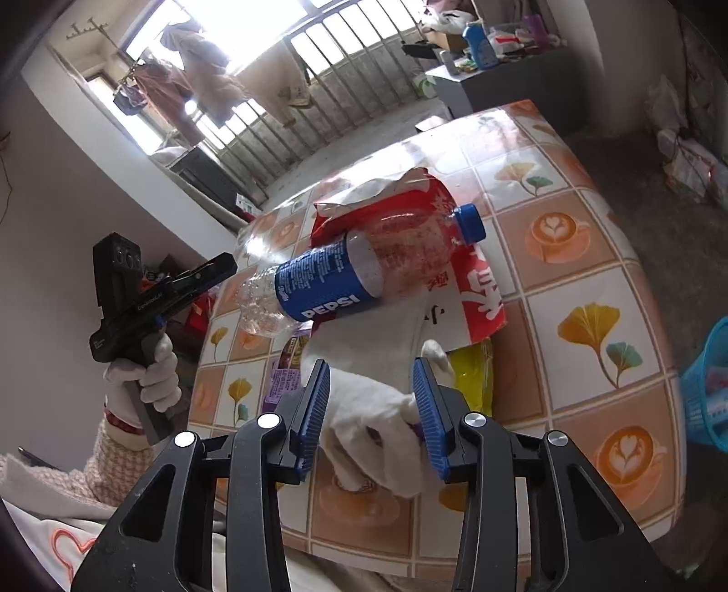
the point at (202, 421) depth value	31.0 cm
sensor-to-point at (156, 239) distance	102.1 cm
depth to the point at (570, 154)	22.6 cm
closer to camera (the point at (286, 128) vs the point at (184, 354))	the point at (184, 354)
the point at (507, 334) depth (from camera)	18.0 cm
